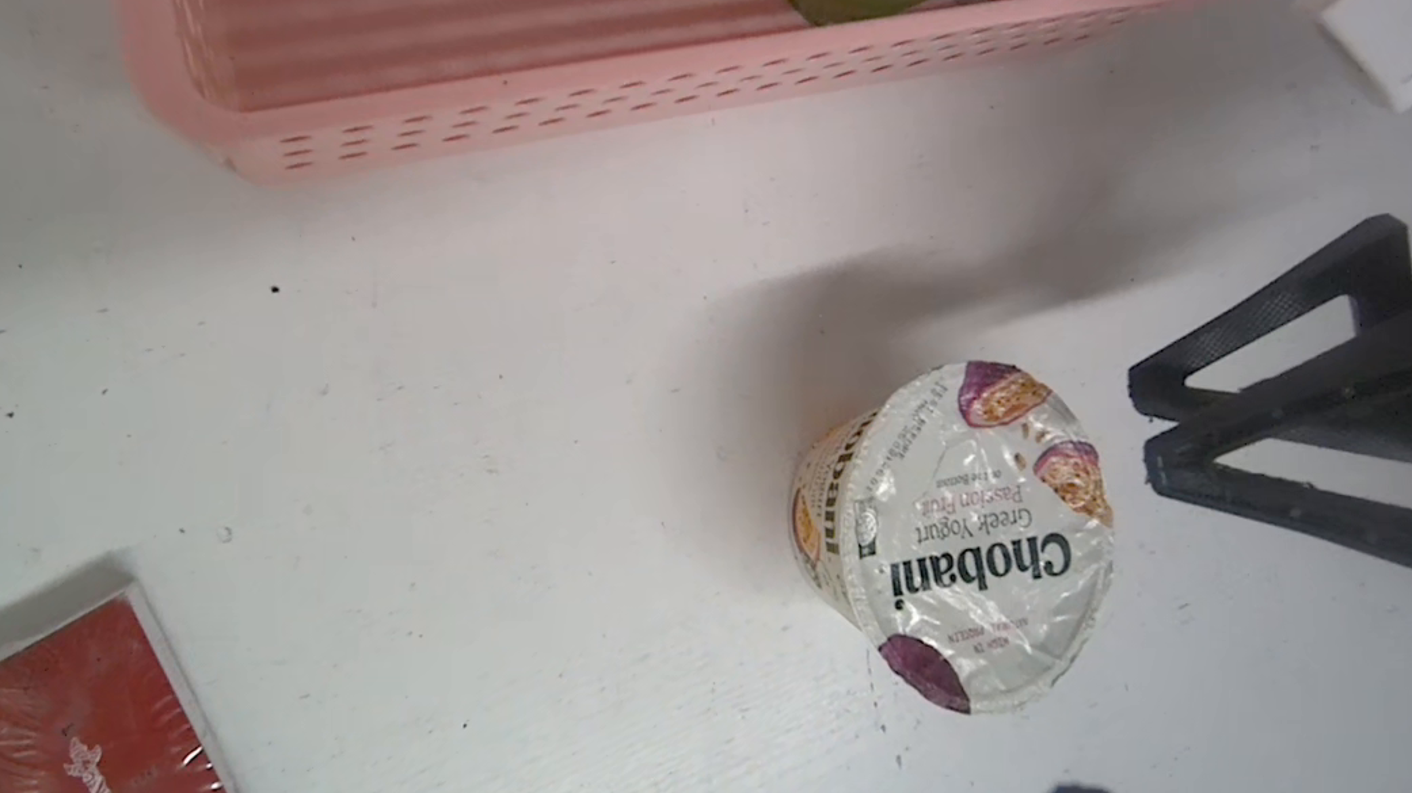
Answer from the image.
Dragging the Chobani cup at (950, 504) to the right in the image: away from the centre or toward the centre?
=> Away from the centre.
If this image were split down the middle into two tiles, which tile would hold the Chobani cup, right or left?
=> Right.
